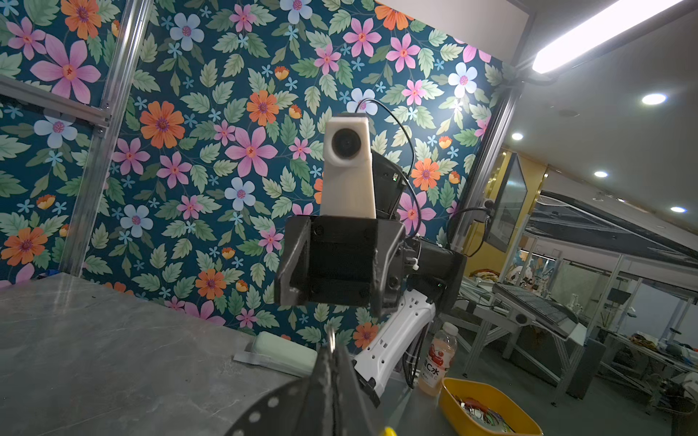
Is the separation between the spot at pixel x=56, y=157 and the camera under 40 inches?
yes

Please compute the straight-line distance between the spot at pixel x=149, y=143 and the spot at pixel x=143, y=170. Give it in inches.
The distance is about 2.9 inches.

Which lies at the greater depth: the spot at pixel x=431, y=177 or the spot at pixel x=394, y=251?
The spot at pixel x=431, y=177, I'd say.

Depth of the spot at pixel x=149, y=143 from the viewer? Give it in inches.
The spot at pixel x=149, y=143 sits about 26.7 inches away.

